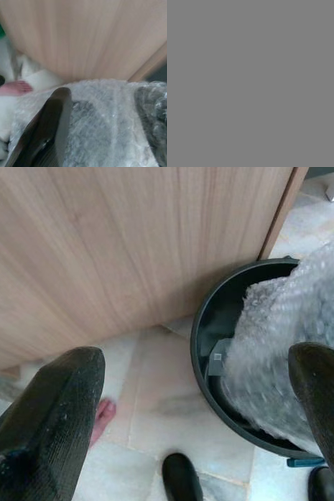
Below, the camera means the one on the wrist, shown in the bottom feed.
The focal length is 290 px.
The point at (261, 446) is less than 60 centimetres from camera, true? Yes.
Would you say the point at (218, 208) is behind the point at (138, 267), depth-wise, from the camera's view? No.
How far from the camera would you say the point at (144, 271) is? From where the picture was taken, the point at (144, 271) is about 41.4 centimetres away.
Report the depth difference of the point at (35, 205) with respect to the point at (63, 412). The point at (35, 205) is farther from the camera than the point at (63, 412) by 19.3 centimetres.
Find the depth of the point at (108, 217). In this image, the depth of the point at (108, 217) is roughly 29.8 centimetres.
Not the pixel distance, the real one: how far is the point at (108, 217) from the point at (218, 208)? The estimated distance from the point at (218, 208) to the point at (108, 217) is 12.8 centimetres.
